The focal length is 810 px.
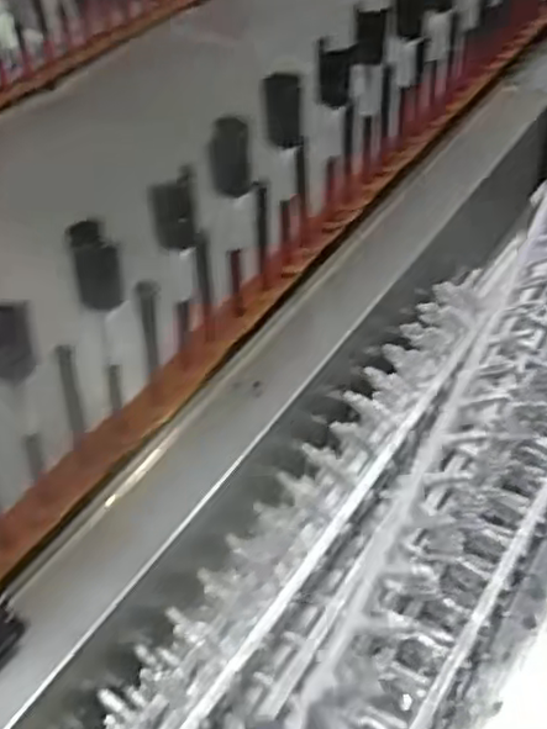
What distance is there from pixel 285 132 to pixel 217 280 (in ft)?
0.532

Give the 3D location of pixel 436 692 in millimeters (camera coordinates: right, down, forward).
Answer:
(141, 285, 705)

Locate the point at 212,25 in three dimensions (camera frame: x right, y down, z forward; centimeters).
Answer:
(-13.1, -73.3, 175.6)

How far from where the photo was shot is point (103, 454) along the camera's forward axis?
0.756 metres

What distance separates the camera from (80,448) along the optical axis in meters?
0.742

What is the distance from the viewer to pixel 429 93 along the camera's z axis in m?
1.135

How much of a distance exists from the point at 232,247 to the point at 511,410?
352mm

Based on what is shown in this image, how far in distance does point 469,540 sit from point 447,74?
0.695m

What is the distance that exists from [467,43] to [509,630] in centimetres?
81.5

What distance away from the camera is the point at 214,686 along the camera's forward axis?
67.0cm

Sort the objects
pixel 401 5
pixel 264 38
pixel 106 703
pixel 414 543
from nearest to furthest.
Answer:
pixel 106 703, pixel 414 543, pixel 401 5, pixel 264 38

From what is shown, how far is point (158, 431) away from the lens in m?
0.805

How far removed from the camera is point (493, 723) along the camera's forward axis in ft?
2.529

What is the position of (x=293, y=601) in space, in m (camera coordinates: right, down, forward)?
(0.018, 0.214, 0.728)

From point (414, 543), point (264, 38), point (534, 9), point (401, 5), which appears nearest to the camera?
point (414, 543)

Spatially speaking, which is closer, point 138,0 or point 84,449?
point 84,449

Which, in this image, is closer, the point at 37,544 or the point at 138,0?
the point at 37,544

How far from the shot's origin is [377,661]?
73.1 centimetres

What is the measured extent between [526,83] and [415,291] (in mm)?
481

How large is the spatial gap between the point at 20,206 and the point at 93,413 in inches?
19.28

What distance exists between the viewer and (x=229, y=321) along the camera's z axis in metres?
0.866

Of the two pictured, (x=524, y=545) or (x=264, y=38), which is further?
(x=264, y=38)

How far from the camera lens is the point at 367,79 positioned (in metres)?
0.961
